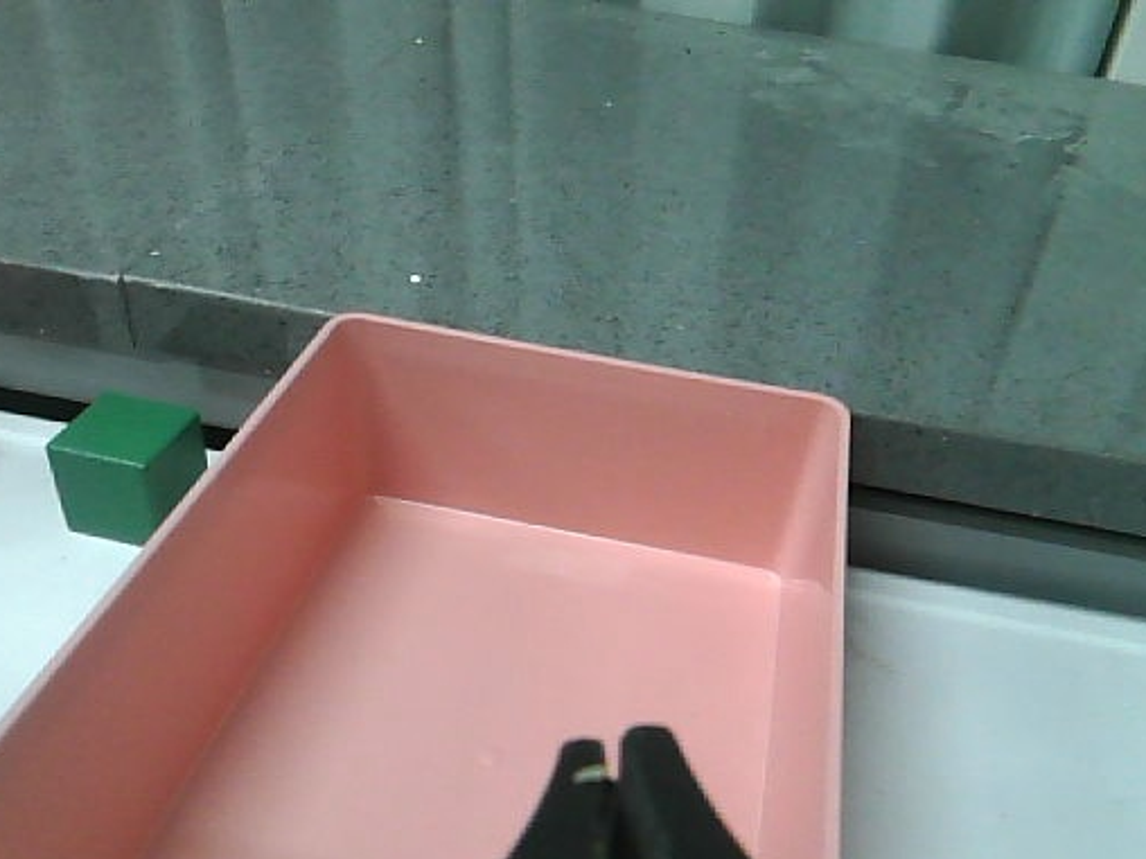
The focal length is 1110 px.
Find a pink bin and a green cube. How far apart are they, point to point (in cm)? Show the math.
Pink bin: at (465, 553), depth ≈ 53.8 cm
Green cube: at (129, 456), depth ≈ 50.2 cm
Offset across the image ≈ 15.2 cm
Depth offset = 53.8 − 50.2 = 3.6 cm
Total distance = √(offset across the image² + depth offset²) = √(15.2² + 3.6²) = 15.6 cm
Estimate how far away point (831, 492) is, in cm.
46.4
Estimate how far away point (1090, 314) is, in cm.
61.4
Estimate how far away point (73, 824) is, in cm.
35.0
